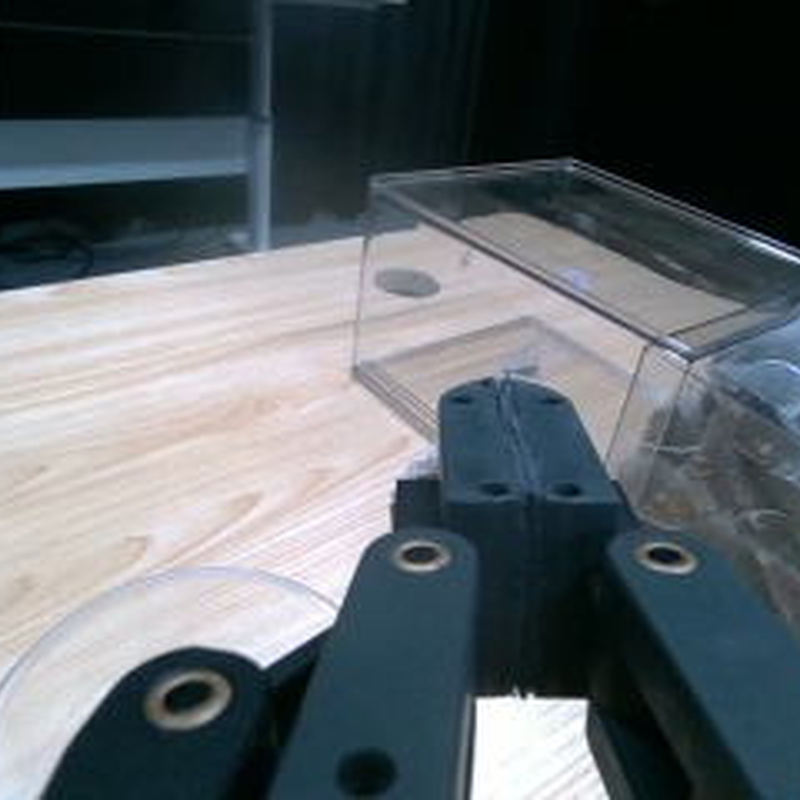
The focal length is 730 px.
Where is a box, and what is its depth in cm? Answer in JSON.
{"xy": [548, 275], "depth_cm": 28.0}
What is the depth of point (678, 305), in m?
0.40
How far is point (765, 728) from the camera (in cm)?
5.1
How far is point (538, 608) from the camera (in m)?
0.08
